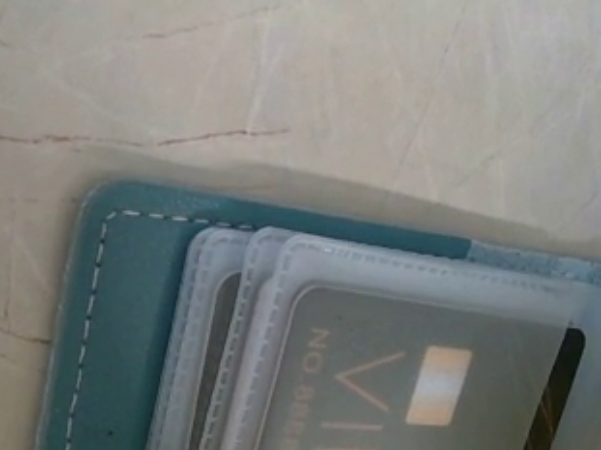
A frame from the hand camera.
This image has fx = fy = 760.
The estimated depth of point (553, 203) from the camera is 0.127 metres.
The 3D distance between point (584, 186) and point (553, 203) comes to 0.007 metres.
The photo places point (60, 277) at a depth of 0.082 metres.
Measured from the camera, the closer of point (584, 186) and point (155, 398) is point (155, 398).
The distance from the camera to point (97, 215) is 0.082 metres.
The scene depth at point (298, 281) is 0.093 metres.
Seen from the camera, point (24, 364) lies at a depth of 0.081 metres.
